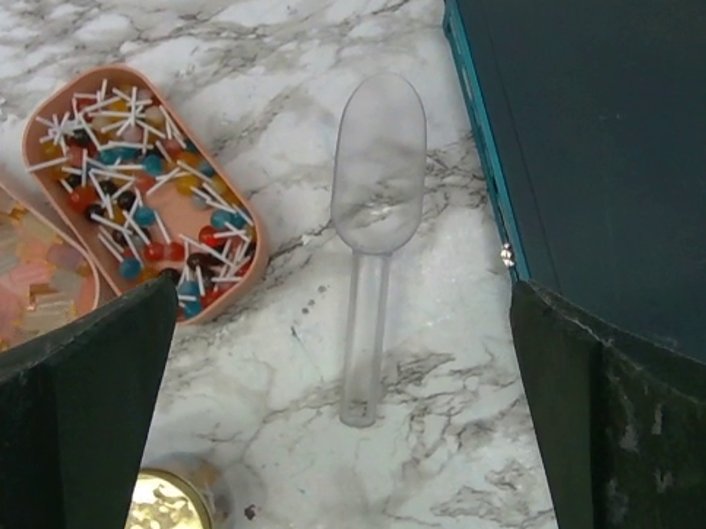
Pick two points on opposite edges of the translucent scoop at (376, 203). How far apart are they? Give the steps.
Actual size ~ 25.3 cm
Edge pixels: (361, 426), (386, 75)
Size in pixels = sqrt((386 - 361)**2 + (426 - 75)**2) = 352 px
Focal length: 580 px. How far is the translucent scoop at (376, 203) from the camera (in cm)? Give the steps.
Depth = focal length * actual size / size in pixels = 580 * 25.3 / 352 = 41.7 cm
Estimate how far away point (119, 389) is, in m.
0.117
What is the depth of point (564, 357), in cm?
11.1
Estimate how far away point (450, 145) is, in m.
0.420
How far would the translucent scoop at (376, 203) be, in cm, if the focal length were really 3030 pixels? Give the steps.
Depth = focal length * actual size / size in pixels = 3030 * 25.3 / 352 = 217.8 cm
